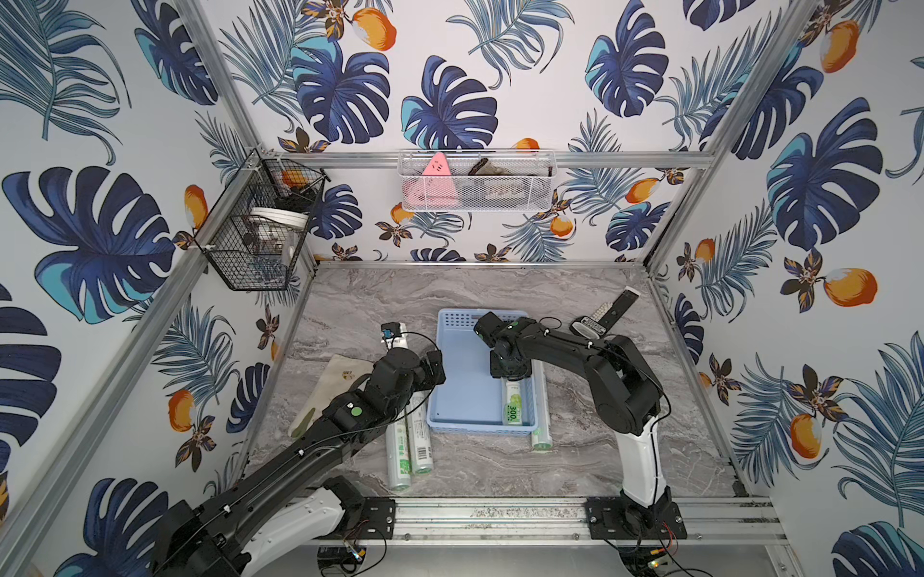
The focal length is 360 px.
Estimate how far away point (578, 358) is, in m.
0.581
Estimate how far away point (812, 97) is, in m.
0.703
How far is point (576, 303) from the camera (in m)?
1.140
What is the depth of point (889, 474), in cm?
55.8
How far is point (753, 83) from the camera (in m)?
0.808
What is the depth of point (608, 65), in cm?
80.5
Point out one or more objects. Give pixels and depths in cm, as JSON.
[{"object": "pink triangular item", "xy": [433, 187], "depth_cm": 88.3}, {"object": "black handheld remote tool", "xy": [607, 314], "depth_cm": 110.0}]
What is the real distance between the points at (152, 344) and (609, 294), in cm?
113.9
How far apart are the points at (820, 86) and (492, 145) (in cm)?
66.3
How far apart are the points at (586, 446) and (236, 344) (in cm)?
87.9
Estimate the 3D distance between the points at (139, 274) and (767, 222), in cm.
124.2
